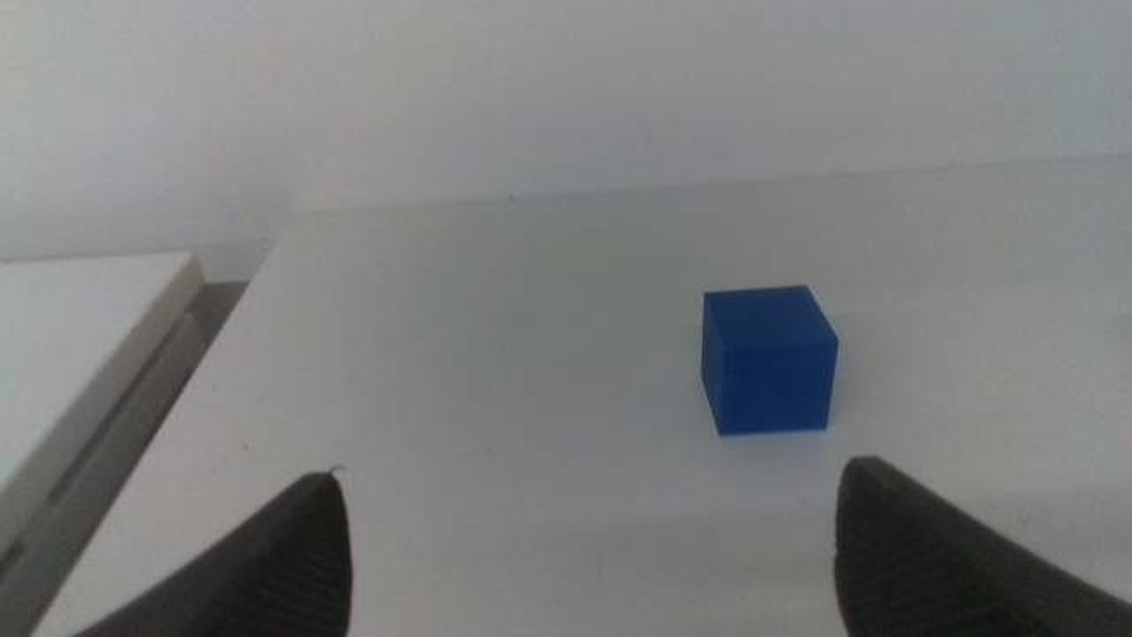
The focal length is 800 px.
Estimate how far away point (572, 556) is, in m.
0.318
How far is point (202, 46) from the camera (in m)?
0.555
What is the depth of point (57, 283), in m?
0.537
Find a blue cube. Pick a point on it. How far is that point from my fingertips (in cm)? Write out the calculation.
Where the fingertips would meet: pixel (592, 527), depth ≈ 11.9 cm
Blue cube: pixel (766, 360), depth ≈ 35.0 cm
Ahead = object depth - fingertip depth = 35.0 - 11.9 = 23.1 cm
Right of the fingertips ≈ 8.4 cm
Down from the fingertips ≈ -1.3 cm
Total distance = √(ahead² + right² + down²) = √(23.1² + 8.4² + (-1.3)²) = 24.6 cm
